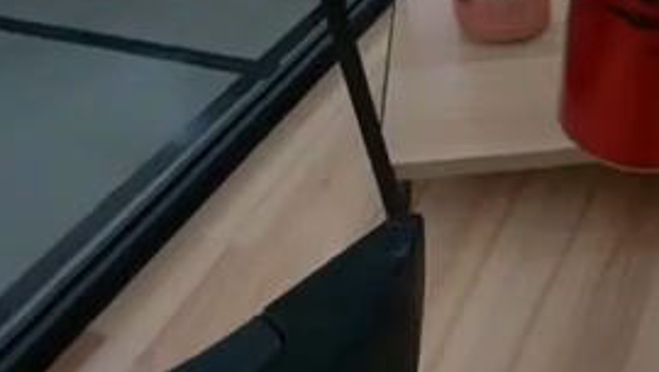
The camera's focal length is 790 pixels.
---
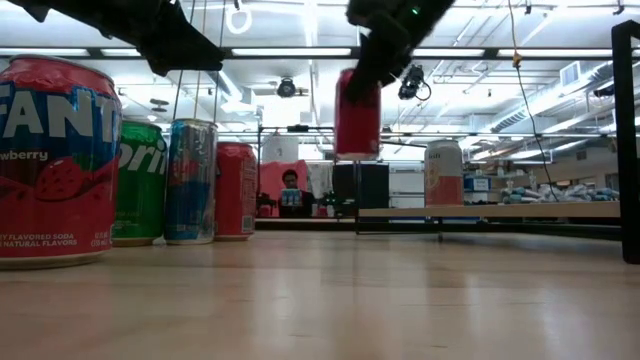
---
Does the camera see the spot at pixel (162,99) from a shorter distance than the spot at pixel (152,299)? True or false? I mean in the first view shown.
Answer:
false
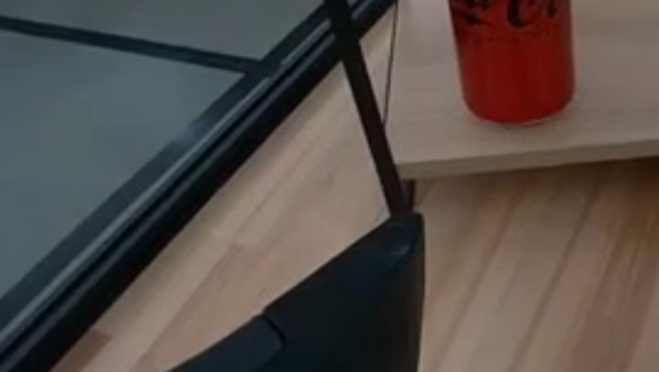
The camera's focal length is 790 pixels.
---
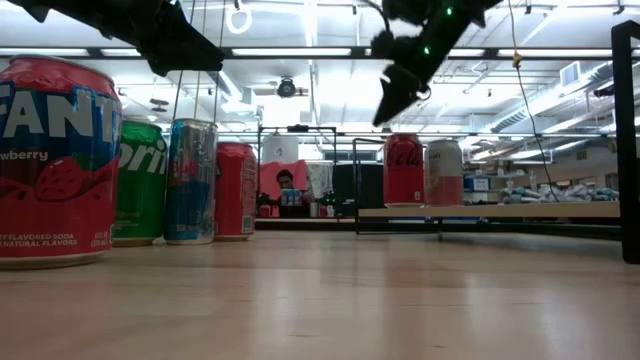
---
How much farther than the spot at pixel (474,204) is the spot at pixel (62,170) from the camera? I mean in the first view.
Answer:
6 ft
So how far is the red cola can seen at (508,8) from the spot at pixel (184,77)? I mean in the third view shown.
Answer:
7 ft
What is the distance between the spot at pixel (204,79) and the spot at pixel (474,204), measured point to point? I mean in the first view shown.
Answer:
6 ft
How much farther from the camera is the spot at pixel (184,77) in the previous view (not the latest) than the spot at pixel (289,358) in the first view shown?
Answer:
8 ft
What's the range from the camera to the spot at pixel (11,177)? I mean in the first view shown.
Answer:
7 ft
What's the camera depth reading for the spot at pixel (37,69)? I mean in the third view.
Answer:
9 ft
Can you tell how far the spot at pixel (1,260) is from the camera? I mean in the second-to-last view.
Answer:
6 ft
